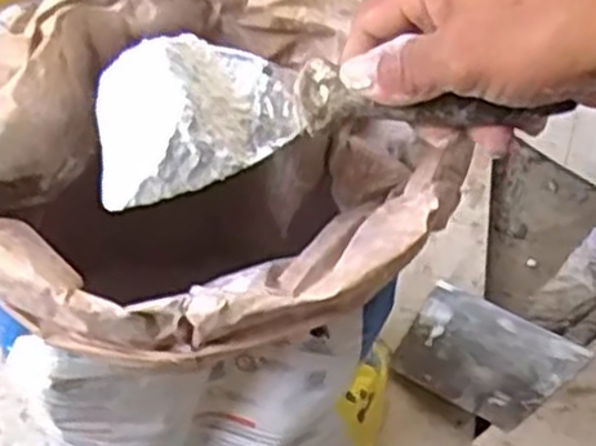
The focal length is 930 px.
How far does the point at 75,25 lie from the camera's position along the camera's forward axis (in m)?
0.446

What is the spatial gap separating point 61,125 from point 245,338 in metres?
0.138

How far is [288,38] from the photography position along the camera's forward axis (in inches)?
18.27

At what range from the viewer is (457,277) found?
2.664 ft

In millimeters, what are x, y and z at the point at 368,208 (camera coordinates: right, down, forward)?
(36, -8, 475)

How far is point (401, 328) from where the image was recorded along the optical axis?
0.796m

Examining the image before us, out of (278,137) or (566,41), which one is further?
(278,137)

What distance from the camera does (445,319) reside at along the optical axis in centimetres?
77.9

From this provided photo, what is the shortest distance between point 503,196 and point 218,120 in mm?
528

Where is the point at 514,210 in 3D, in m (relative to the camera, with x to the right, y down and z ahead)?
(0.206, -0.012, 0.879)

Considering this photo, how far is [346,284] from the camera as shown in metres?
0.407

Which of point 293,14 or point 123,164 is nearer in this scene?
point 123,164

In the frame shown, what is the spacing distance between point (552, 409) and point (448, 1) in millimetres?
429

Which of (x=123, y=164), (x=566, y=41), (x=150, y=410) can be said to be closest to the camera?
(x=566, y=41)

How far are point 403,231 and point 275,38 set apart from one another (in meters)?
0.119

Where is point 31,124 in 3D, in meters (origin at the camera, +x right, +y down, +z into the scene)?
(-0.119, -0.044, 0.433)

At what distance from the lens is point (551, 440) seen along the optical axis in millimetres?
683

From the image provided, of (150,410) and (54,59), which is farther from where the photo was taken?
(150,410)

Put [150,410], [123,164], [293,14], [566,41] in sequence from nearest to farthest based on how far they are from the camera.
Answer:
[566,41], [123,164], [293,14], [150,410]

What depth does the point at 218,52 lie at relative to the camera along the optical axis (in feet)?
1.448

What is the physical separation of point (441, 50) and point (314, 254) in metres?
0.136

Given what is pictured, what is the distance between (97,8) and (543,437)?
17.71 inches

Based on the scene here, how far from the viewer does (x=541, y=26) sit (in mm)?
333
